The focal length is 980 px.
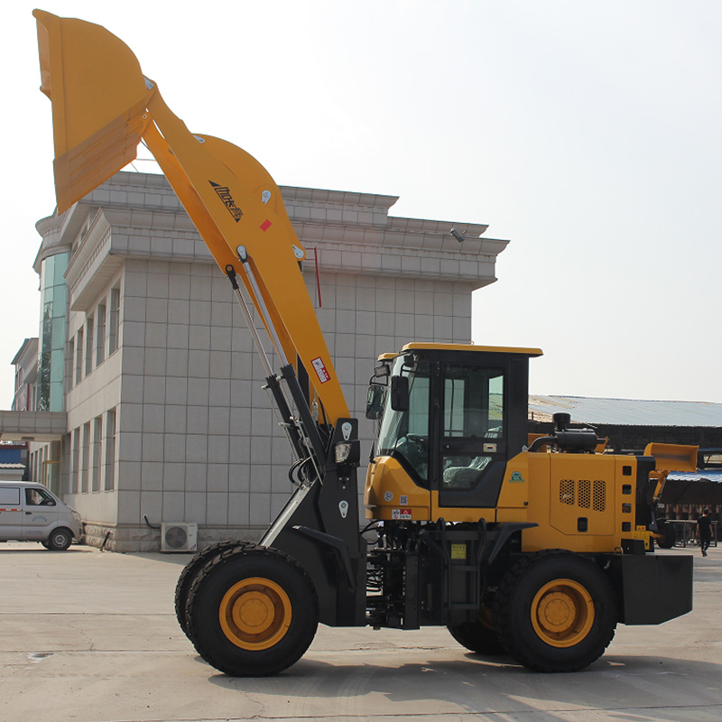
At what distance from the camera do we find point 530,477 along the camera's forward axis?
1044 cm

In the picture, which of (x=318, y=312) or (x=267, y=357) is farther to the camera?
(x=318, y=312)

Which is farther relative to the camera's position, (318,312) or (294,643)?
(318,312)

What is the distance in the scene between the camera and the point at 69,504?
119 ft

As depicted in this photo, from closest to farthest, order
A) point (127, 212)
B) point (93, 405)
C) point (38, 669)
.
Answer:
point (38, 669)
point (127, 212)
point (93, 405)

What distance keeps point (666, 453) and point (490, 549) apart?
741 cm

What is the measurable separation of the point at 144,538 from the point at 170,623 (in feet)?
43.9

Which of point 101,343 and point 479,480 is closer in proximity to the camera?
point 479,480

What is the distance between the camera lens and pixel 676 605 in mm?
10336

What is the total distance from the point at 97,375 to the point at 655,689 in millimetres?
24452

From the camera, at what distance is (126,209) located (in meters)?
26.3

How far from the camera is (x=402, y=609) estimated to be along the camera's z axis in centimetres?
980

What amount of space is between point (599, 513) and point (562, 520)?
0.44 meters

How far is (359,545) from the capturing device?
32.1 feet

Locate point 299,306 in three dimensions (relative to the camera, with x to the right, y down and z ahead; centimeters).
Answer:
(-66, -58, 1040)

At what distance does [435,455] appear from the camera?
32.9 ft

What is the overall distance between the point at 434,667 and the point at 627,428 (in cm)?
3245

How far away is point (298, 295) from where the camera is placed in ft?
34.2

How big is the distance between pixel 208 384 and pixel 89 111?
57.6 feet

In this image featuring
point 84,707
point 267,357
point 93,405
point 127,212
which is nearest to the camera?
point 84,707

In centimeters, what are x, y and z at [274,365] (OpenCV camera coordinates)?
(-95, 4, 1084)

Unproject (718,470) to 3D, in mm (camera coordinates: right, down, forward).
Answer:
(15611, 4784, 42781)

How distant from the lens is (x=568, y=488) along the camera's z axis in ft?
34.5
